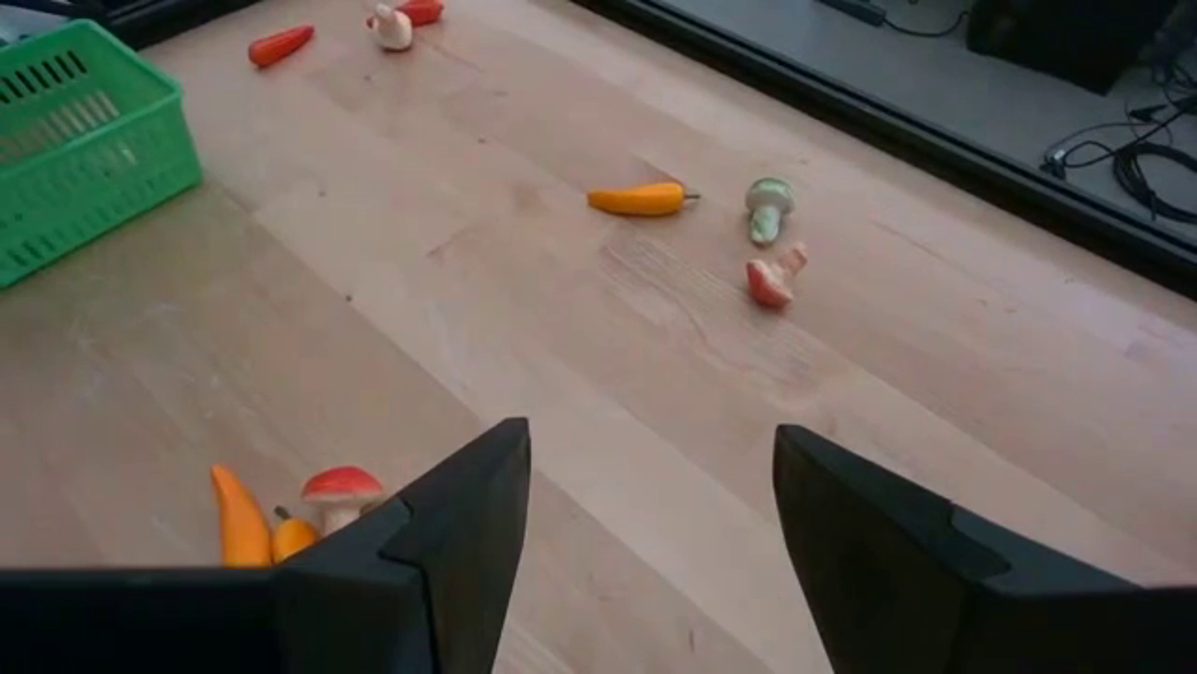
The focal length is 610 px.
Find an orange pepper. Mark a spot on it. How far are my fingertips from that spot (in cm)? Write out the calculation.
Where the fingertips would meet: pixel (661, 444), depth ≈ 10.9 cm
Orange pepper: pixel (638, 199), depth ≈ 34.1 cm
Forward = object depth - fingertip depth = 34.1 - 10.9 = 23.2 cm
Right of the fingertips ≈ 1.0 cm
Down from the fingertips ≈ -9.8 cm
Straight-line distance = √(forward² + right² + down²) = √(23.2² + 1.0² + (-9.8)²) = 25.2 cm
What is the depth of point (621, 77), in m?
0.428
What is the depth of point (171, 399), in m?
0.275
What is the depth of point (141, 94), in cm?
34.5
